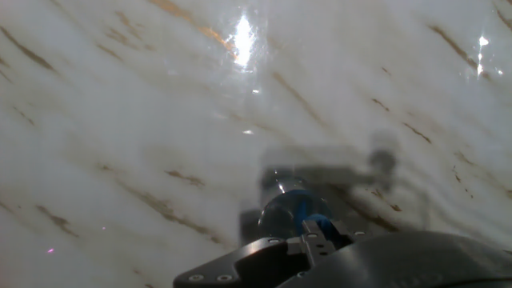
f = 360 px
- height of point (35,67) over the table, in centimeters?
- ~0.0 cm
